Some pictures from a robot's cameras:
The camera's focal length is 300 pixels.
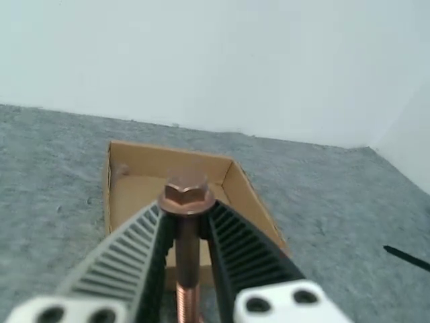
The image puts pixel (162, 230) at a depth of 104 mm.
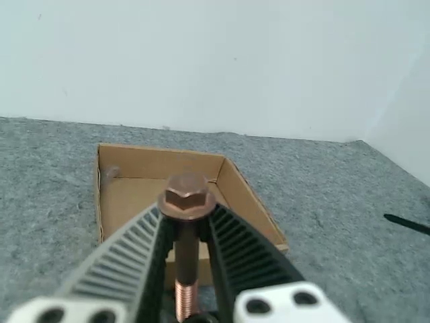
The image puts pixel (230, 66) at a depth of 619 mm.
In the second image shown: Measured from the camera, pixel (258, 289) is 81 mm away.
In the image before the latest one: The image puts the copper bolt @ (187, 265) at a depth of 129 mm.
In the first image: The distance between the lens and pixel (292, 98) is 697 mm.
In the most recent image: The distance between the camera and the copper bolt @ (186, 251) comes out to 130 mm.
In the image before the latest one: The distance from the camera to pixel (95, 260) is 87 mm.
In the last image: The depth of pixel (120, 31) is 509 mm.
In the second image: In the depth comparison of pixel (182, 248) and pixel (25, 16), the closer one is pixel (182, 248).
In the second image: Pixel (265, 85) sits 676 mm from the camera.
